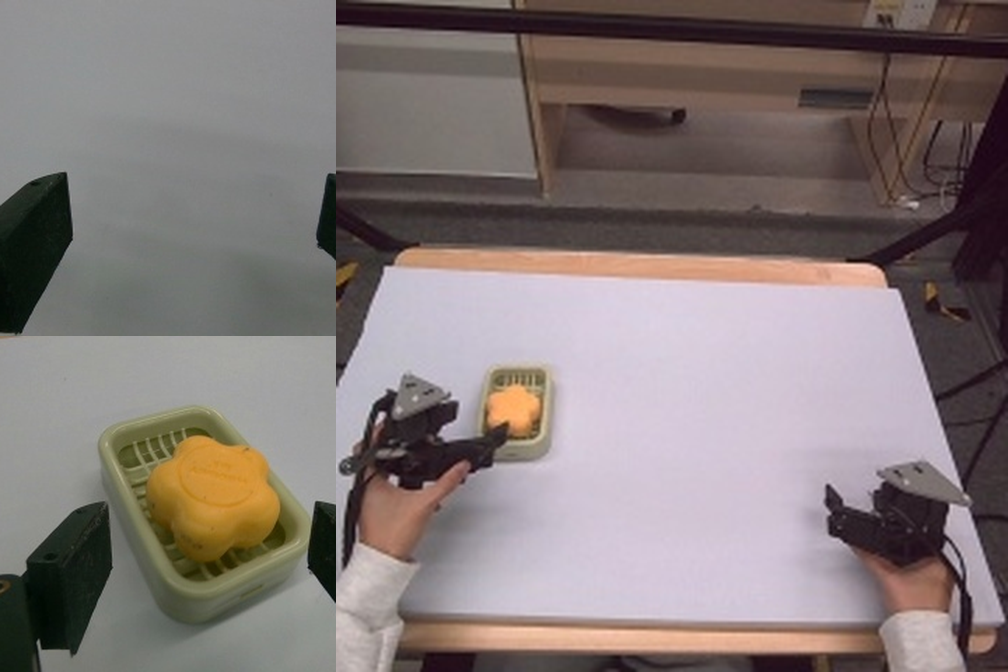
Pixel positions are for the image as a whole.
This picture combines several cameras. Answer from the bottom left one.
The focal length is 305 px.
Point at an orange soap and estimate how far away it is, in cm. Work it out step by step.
Pixel: (213, 496)
Endpoints: (154, 518), (267, 473)
Size in the image = √((267 - 154)² + (518 - 473)²) = 122 px
Actual size ≈ 6.3 cm
Depth = focal length · actual size / size in the image = 305 · 6.3 / 122 = 15.8 cm
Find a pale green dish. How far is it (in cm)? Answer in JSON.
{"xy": [134, 437], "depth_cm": 19.2}
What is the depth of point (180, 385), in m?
0.27
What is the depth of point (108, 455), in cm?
17.1
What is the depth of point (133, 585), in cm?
16.0
